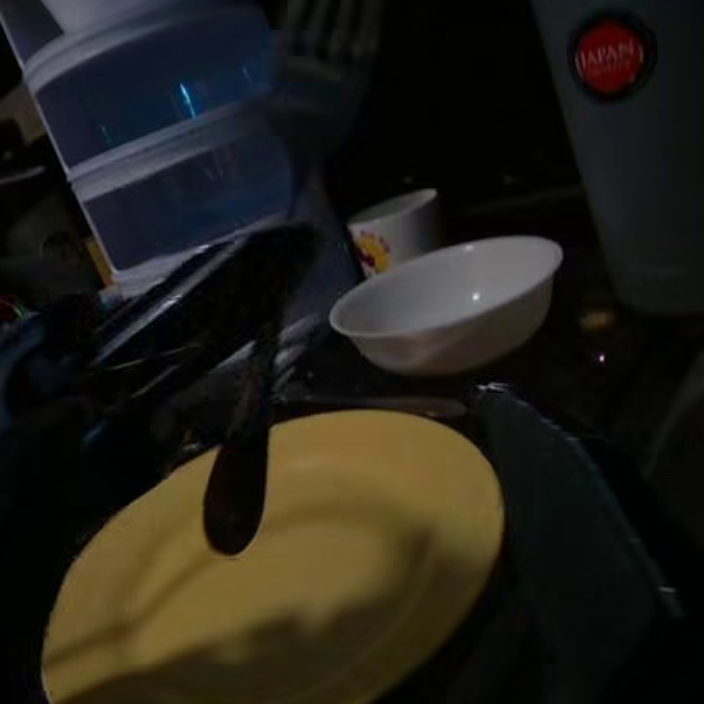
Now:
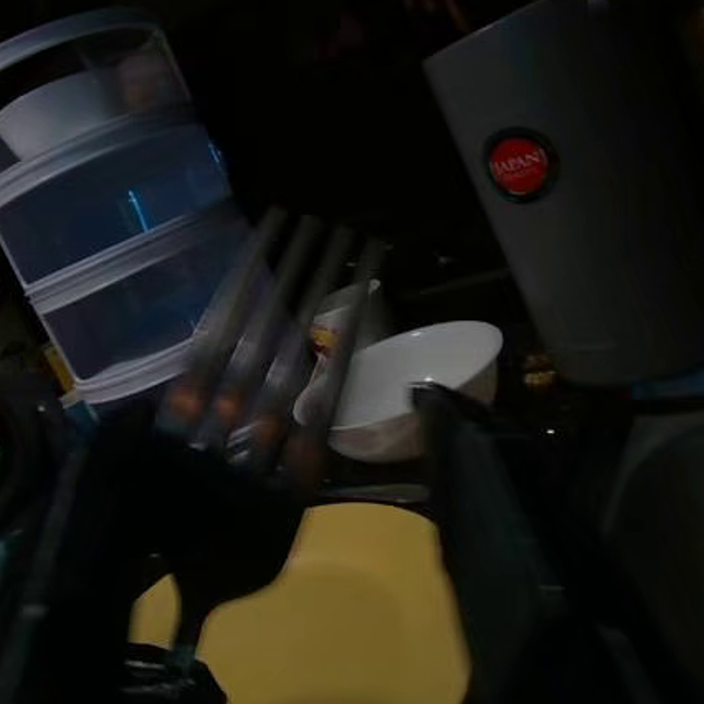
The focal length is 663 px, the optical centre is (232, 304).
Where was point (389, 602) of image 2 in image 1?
[406, 510]
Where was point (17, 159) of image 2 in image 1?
[62, 32]
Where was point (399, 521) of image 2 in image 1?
[429, 433]
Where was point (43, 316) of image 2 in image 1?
[84, 203]
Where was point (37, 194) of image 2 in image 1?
[82, 72]
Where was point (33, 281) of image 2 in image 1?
[75, 165]
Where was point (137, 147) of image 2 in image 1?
[190, 27]
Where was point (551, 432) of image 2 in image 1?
[602, 358]
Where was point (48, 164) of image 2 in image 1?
[94, 39]
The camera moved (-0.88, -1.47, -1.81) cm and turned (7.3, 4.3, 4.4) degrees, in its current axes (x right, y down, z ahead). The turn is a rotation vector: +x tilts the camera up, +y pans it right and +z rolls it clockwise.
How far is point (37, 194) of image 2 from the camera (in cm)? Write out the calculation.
Match in image 1: (82, 72)
Lens distortion: small
Corrected for the turn = (82, 72) rotated by (-7.3, -4.3, -4.4) degrees = (21, 173)
Disparity in y = 173 − 194 = -21 px
Pixels from centre = 173 − 304 = -131 px
Depth = (focal length × move down − pixels from centre × move ahead) / disparity = (663 × (-1.47) − (-131) × (-1.81)) / (-21) = (-974.61 − 237.11) / (-21) = -1211.72 / (-21) = 57.7 cm
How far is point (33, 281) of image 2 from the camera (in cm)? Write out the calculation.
Match in image 1: (75, 165)
Lens distortion: small
Corrected for the turn = (75, 165) rotated by (-7.3, -4.3, -4.4) degrees = (18, 264)
Disparity in y = 264 − 281 = -17 px
Pixels from centre = 264 − 304 = -40 px
Depth = (focal length × move down − pixels from centre × move ahead) / disparity = (663 × (-1.47) − (-40) × (-1.81)) / (-17) = (-974.61 − 72.4) / (-17) = -1047.01 / (-17) = 61.6 cm
